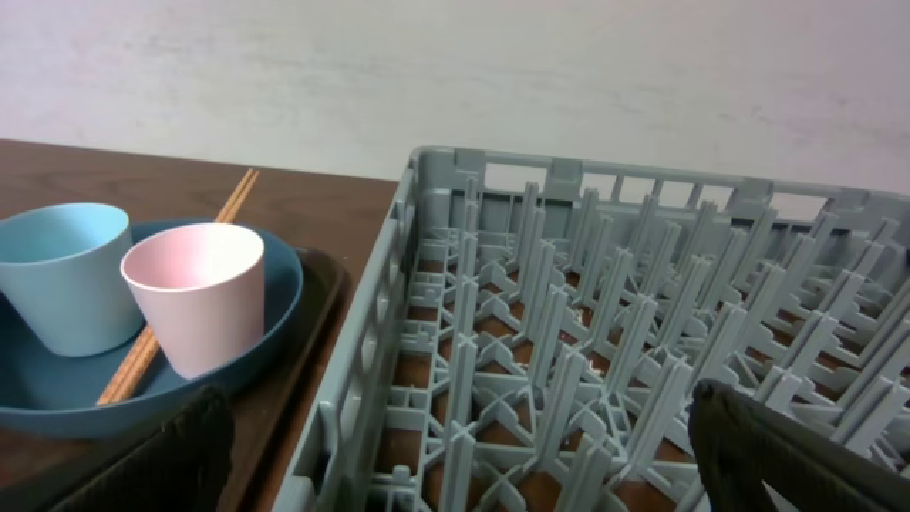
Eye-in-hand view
The brown serving tray near 33,454 is at a depth of 25 cm.
The real width of the pink cup near 194,269 is roughly 7 cm.
